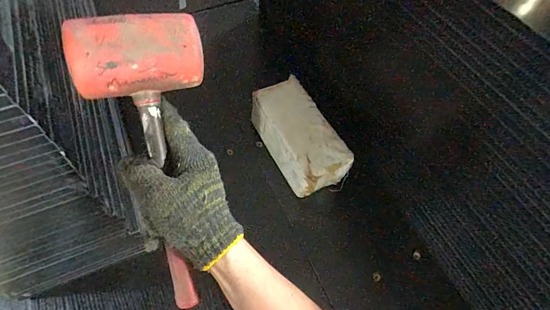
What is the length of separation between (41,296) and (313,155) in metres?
0.49

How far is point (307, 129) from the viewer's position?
0.59m

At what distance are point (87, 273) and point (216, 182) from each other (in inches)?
15.34

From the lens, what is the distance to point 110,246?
1.840 feet

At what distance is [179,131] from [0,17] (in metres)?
0.17

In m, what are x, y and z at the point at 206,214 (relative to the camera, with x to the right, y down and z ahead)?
(-0.059, 0.052, 0.287)

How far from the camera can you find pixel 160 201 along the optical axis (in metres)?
0.27

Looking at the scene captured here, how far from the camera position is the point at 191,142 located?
305mm

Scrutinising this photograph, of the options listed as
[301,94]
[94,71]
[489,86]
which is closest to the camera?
[94,71]

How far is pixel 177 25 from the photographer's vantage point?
27.8 centimetres

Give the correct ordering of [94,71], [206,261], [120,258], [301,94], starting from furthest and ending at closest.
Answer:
[301,94] > [120,258] > [206,261] > [94,71]

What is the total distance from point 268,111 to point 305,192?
0.16m

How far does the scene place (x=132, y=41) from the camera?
0.26 meters

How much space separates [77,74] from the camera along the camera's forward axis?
0.26 m

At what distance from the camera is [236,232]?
0.997ft

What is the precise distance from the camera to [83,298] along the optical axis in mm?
531

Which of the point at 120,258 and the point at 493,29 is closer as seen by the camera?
the point at 493,29

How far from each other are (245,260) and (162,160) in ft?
0.39

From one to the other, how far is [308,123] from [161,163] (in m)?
0.34

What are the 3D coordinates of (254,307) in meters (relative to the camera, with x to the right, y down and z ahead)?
(-0.018, 0.135, 0.293)

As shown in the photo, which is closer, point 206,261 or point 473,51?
point 206,261

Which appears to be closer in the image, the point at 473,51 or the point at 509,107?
the point at 509,107

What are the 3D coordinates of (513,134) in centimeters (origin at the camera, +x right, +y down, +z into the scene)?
(30.0, -2.6, 41.7)
